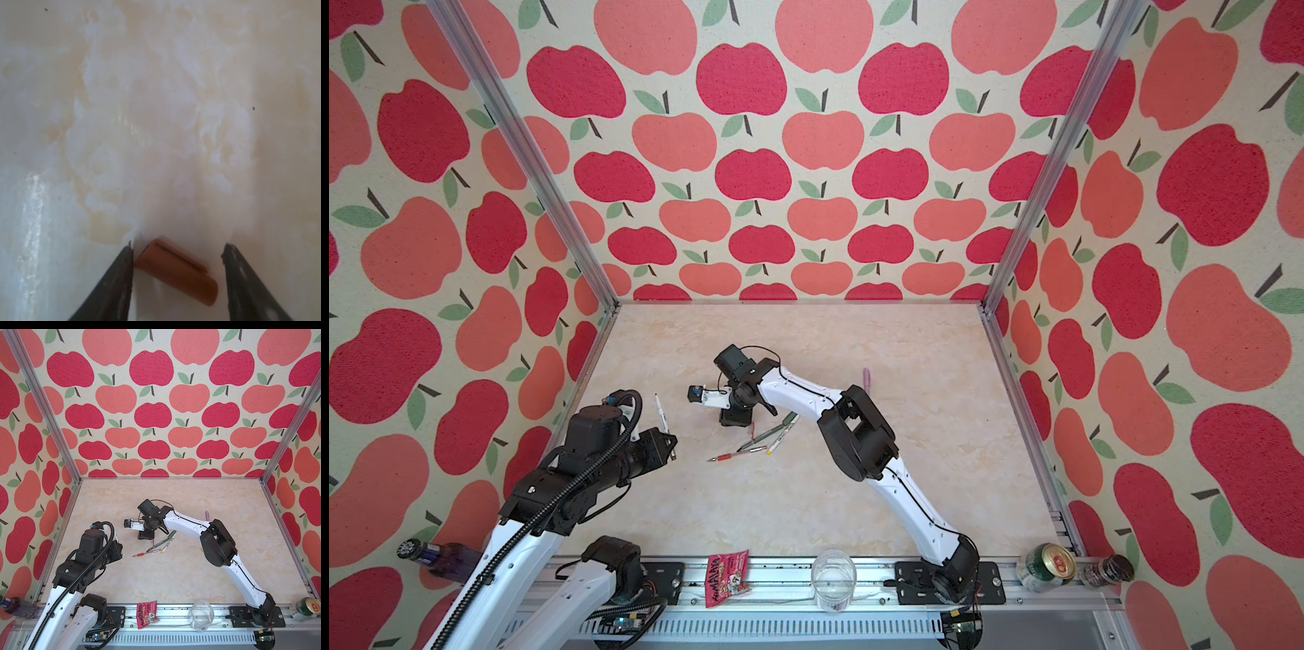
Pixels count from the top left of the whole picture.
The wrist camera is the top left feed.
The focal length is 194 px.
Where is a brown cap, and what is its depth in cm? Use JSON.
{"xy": [175, 276], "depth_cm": 9.4}
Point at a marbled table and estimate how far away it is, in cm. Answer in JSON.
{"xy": [168, 101], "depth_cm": 10.8}
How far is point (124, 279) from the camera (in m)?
0.078
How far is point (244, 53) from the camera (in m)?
0.116
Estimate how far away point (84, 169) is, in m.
0.101
